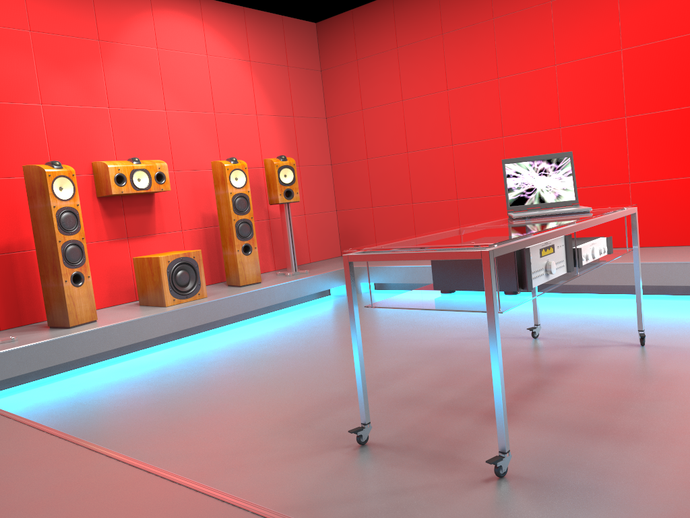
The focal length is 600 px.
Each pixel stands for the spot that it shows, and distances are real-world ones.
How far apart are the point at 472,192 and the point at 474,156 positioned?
33cm

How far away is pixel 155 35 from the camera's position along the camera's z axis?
488 cm

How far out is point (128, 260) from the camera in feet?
15.3

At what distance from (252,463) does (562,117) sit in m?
3.94

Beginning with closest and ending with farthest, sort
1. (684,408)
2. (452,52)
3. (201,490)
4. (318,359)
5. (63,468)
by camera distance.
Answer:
1. (201,490)
2. (63,468)
3. (684,408)
4. (318,359)
5. (452,52)

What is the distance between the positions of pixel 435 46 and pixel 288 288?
261cm

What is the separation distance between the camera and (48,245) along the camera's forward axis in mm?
3728

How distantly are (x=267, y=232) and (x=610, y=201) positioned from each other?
9.96 feet

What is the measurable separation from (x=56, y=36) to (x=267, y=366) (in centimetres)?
289

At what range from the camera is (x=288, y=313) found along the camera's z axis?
482cm

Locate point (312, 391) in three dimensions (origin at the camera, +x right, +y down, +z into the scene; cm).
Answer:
(-15, 61, 277)

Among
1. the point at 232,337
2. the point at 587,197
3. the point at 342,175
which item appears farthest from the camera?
the point at 342,175

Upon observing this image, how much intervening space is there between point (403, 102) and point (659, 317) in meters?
3.24

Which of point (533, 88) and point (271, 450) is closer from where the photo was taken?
point (271, 450)

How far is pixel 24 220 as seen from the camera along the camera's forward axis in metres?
4.08

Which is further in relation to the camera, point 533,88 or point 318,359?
point 533,88

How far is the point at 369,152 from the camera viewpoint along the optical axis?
6.14m

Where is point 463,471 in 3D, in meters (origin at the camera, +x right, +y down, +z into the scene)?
(0.36, 0.65, 1.83)

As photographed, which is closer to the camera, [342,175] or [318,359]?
[318,359]

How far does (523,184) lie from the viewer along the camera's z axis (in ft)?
9.69

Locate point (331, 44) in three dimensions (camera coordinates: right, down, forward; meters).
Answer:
(-0.14, -2.24, 6.25)

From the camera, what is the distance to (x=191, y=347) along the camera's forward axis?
13.0ft

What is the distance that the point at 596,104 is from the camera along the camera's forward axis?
4.66 meters
